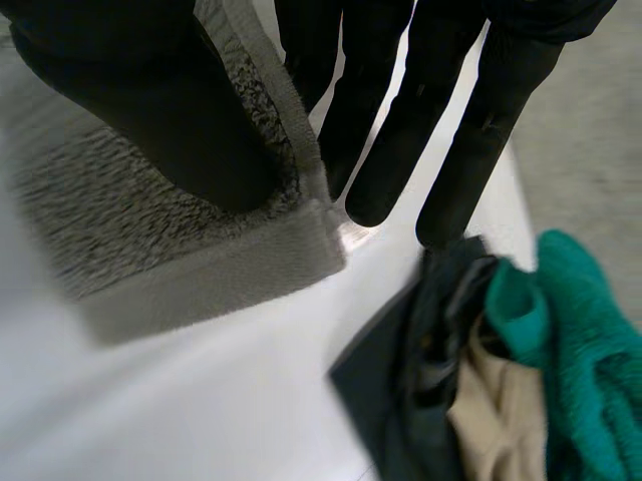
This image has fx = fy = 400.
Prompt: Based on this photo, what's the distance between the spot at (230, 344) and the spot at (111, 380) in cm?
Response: 6.2 cm

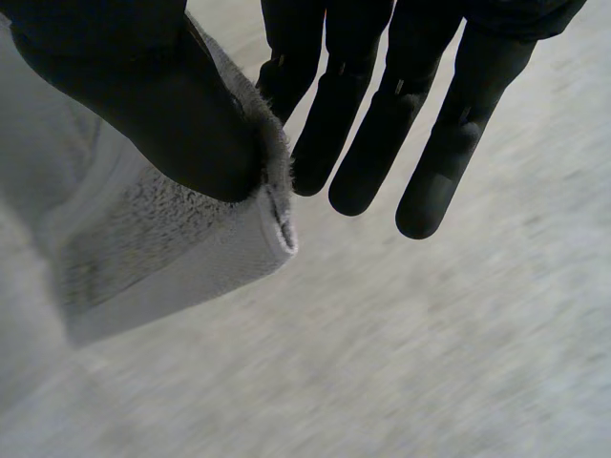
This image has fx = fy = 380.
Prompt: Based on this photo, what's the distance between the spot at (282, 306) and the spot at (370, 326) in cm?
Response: 13.0 cm

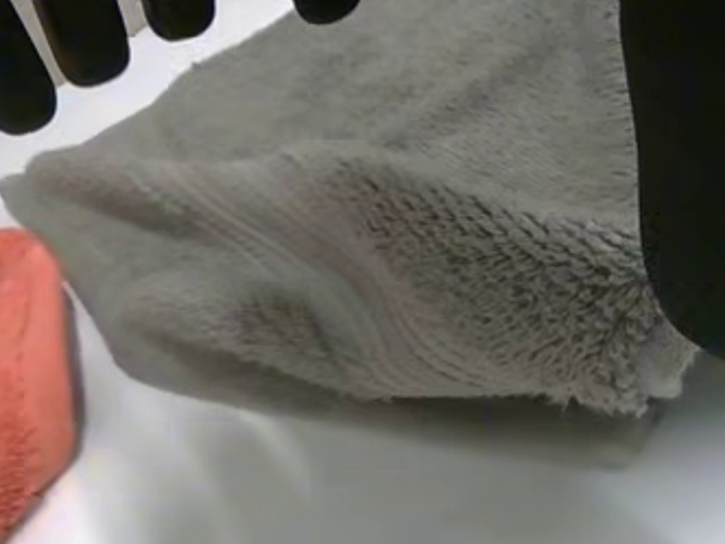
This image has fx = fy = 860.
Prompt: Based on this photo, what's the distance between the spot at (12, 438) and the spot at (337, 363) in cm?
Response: 10.0 cm

